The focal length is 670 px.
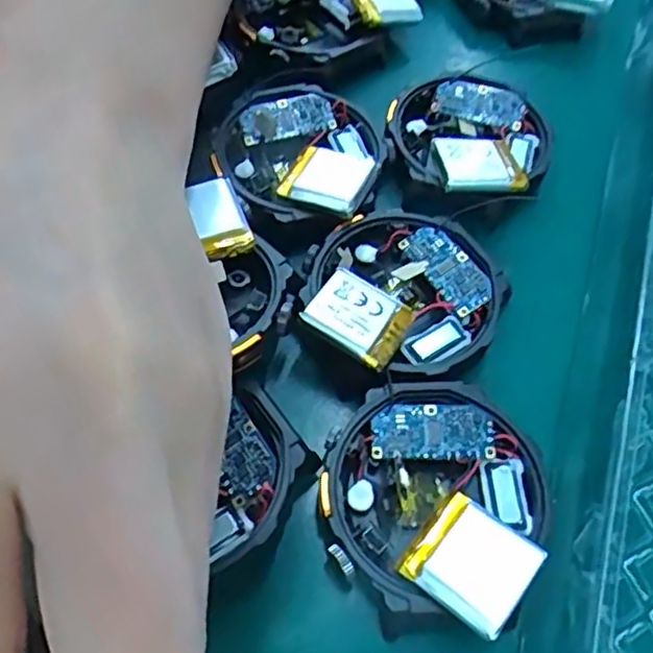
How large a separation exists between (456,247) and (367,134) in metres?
0.049

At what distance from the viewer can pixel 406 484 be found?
151 mm

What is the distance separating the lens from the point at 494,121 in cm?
20.9

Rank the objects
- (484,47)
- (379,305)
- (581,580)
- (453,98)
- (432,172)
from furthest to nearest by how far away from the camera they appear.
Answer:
1. (484,47)
2. (453,98)
3. (432,172)
4. (379,305)
5. (581,580)

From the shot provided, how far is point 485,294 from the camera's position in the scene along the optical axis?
0.171 meters

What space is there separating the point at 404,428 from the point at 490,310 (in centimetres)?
3.9

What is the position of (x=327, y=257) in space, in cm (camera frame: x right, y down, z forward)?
(0.0, -1.8, 17.4)

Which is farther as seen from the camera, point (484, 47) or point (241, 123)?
point (484, 47)

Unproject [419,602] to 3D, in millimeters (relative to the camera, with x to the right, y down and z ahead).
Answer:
(18, 54, 133)

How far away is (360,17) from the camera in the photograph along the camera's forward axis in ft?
0.735

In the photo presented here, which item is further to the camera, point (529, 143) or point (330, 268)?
point (529, 143)

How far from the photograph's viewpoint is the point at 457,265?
177 mm

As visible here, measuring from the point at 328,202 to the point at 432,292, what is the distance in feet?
0.119

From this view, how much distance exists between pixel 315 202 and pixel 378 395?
5.7 cm

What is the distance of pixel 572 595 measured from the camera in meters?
0.138

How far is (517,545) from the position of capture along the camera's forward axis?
0.453 ft

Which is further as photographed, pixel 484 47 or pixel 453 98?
pixel 484 47

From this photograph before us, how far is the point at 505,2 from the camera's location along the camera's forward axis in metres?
0.239

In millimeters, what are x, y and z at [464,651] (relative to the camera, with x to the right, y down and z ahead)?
(29, 68, 141)

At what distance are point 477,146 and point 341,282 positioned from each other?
65 millimetres

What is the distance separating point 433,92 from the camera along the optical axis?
213 millimetres

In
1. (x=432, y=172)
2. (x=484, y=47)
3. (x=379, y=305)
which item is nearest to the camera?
(x=379, y=305)

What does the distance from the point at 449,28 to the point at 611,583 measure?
7.54 inches
